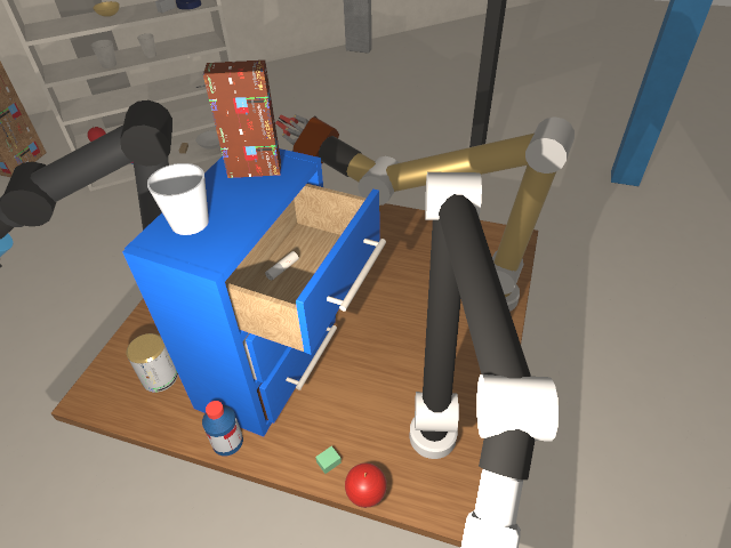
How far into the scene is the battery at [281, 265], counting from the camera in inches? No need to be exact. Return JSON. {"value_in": 38}
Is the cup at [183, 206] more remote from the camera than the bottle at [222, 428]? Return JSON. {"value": false}
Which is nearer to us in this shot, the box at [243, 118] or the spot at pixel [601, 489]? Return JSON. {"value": "box at [243, 118]"}
